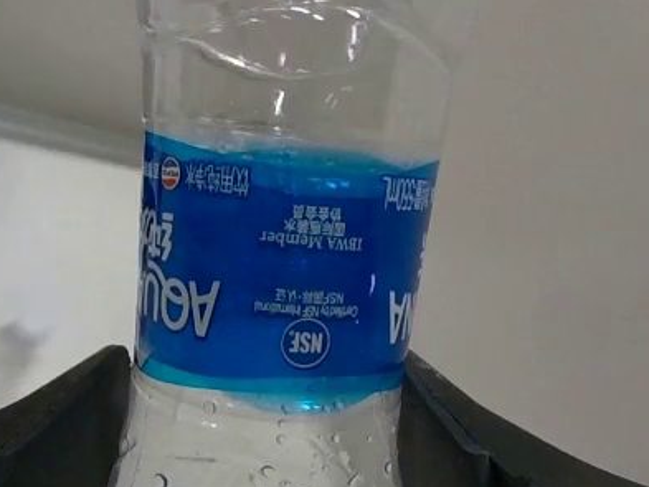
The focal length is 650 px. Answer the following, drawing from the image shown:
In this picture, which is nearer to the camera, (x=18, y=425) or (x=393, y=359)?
(x=18, y=425)

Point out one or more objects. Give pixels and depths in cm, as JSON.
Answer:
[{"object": "blue-label bottle", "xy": [268, 284], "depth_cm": 11.5}]

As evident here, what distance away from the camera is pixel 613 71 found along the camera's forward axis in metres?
0.594

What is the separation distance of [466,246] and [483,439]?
24.24 inches

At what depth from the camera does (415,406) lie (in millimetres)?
120

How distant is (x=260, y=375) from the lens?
0.388 ft

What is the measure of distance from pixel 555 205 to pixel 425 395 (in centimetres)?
54.7

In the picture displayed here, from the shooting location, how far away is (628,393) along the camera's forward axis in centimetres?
54.0

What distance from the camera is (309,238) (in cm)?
11.5

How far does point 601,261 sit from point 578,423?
14.2 centimetres

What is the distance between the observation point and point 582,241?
1.946ft

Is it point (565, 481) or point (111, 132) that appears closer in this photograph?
point (565, 481)

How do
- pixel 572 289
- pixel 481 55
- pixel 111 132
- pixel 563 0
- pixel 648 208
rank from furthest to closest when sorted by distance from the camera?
pixel 111 132 → pixel 481 55 → pixel 563 0 → pixel 572 289 → pixel 648 208

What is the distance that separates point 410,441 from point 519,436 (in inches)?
1.29

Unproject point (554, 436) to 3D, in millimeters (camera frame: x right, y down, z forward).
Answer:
(205, 173, 583)

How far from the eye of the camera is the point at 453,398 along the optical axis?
0.110 m

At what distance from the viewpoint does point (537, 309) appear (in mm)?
616

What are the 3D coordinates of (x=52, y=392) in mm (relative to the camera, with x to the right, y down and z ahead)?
(-48, 26, 109)
